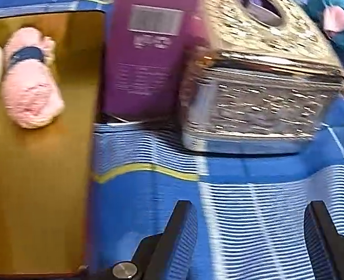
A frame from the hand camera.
From the camera, how far is the pink roll at pixel <31, 86>?
=> Somewhere near 253mm.
what depth is pixel <269, 203> at
=> Roughly 243mm.
Which sits further from the lens, pixel <243, 222> or pixel <59, 81>?
=> Pixel <59, 81>, I'd say.
How do pixel <316, 71> and pixel <47, 22> compare, which is closer to the camera?
=> Should be pixel <316, 71>.
Find which of pixel <225, 112> and pixel <290, 265> lies farther from the camera.
=> Pixel <225, 112> is further away.
Distance of pixel <316, 71> relative to the pink roll at pixel <31, 86>?
=> Estimated: 228mm.
